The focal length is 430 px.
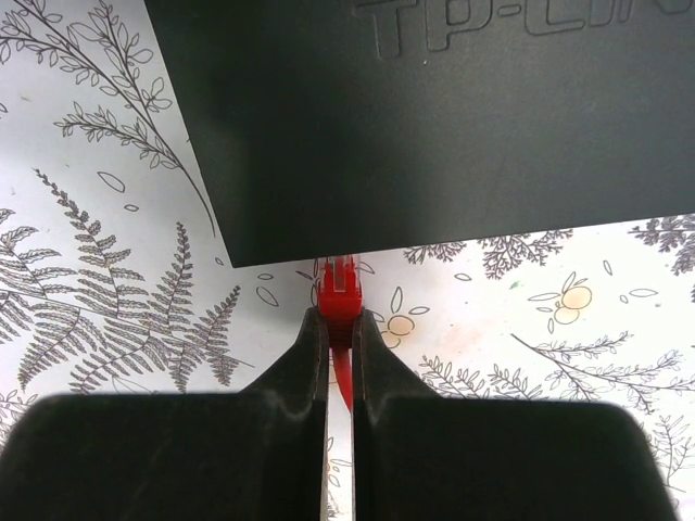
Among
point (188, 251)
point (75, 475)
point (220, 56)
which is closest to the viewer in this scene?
point (75, 475)

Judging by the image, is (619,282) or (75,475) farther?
(619,282)

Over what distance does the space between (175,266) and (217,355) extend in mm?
40

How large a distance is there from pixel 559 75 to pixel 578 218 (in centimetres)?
3.6

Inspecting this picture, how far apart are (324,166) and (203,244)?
2.33 inches

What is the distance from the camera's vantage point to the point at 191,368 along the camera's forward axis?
0.547 ft

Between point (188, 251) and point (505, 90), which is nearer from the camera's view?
point (505, 90)

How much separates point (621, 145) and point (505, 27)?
37mm

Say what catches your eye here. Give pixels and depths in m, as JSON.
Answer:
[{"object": "flat dark grey switch box", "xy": [434, 121], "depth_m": 0.092}, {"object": "red plug", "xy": [339, 290], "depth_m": 0.130}]

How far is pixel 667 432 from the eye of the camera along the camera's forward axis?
180 millimetres

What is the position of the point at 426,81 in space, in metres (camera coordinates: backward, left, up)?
(-0.088, -0.016, 0.038)

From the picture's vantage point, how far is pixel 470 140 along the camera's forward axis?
94 mm

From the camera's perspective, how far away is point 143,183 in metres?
0.127

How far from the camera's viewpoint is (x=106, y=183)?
0.128m

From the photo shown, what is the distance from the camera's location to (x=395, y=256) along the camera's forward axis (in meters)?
0.139

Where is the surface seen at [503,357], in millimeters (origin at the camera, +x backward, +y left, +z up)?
(-160, -58, -35)

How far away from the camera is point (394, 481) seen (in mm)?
32

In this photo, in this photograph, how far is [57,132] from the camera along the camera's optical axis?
12.0 centimetres
